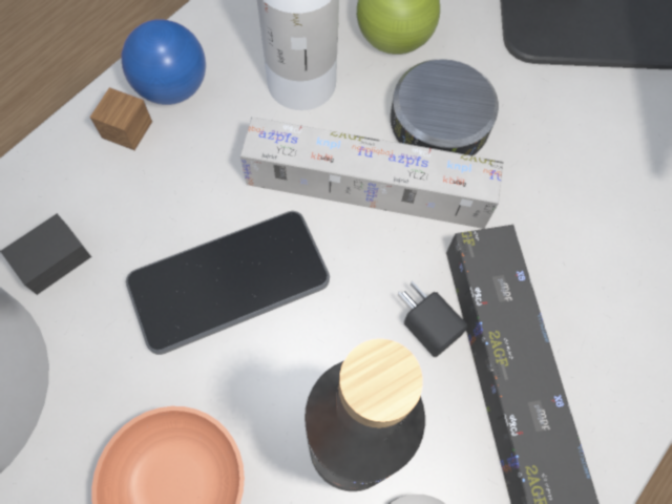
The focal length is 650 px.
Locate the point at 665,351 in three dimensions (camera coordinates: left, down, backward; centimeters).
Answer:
(-24.3, 7.3, -47.9)

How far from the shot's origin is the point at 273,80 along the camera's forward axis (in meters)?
0.529

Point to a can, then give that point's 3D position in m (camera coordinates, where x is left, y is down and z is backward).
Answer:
(444, 107), at (-0.086, -0.114, -0.514)

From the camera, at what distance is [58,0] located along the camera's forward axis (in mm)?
1626

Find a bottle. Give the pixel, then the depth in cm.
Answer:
(372,406), 23.1 cm

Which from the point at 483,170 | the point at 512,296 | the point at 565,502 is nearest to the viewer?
the point at 565,502

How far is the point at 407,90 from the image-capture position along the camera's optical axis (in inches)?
20.46

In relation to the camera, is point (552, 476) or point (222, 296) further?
point (222, 296)

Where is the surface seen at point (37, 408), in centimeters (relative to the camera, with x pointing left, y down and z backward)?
(20.5, 10.7, -44.4)

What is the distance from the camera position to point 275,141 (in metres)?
0.486

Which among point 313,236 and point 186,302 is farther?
point 313,236

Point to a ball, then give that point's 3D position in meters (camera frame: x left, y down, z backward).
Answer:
[163,62], at (0.132, -0.145, -0.496)

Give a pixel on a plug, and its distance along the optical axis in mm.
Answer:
(433,321), 453 mm

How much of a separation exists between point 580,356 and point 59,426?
37.4cm

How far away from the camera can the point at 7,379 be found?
397mm

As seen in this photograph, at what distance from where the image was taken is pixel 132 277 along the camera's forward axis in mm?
483

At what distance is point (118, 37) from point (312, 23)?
129.4cm

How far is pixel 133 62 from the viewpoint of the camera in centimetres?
49.9

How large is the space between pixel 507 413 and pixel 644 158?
26.3 cm

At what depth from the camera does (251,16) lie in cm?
59.0

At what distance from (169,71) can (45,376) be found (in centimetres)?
24.2
